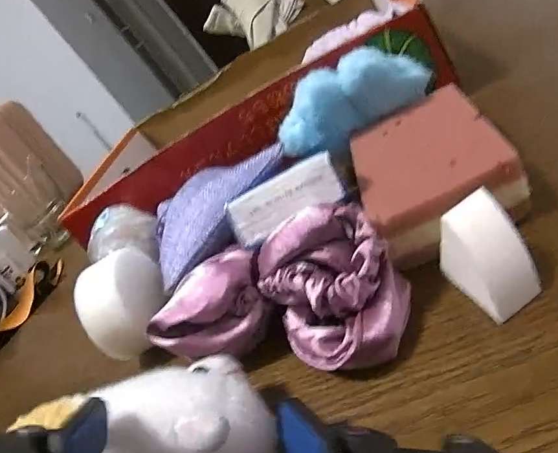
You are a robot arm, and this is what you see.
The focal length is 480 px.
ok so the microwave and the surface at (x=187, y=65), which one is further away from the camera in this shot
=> not in frame
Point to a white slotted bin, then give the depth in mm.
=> not visible
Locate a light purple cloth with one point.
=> (x=206, y=210)
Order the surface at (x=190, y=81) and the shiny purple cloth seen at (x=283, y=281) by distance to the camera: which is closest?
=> shiny purple cloth seen at (x=283, y=281)
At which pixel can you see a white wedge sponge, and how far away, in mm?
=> (x=487, y=258), 154 millimetres
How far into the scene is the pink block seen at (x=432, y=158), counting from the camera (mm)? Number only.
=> 208
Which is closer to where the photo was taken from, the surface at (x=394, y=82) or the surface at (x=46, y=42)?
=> surface at (x=394, y=82)
